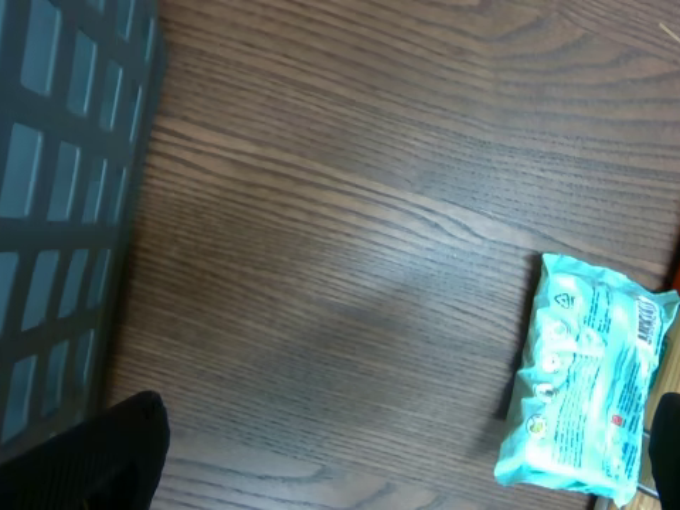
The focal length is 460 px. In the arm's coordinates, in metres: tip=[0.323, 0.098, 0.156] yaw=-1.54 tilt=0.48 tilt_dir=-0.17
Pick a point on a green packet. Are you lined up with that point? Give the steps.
Green packet: pixel (601, 320)
Going straight down, the gripper lands at: (369, 318)
Error right in the image ≈ 0.125 m
Error up in the image ≈ 0.002 m
Image right, in the arm's axes = (cos(yaw), sin(yaw)) = (cos(-1.54), sin(-1.54)) = (0.031, -1.000)
Image up, in the arm's axes = (-sin(yaw), cos(yaw)) = (1.000, 0.031)
Move = error right × image right + error up × image up = 0.125 × (0.031, -1.000) + 0.002 × (1.000, 0.031) = (0.006, -0.125) m
Goal = tip + move = (0.323, 0.098) + (0.006, -0.125) = (0.329, -0.027) m
Length of the move = √(0.006² + (-0.125)²) = 0.125 m
Lined up (within 0.02 m)? 0.125 ≥ 0.02, so no
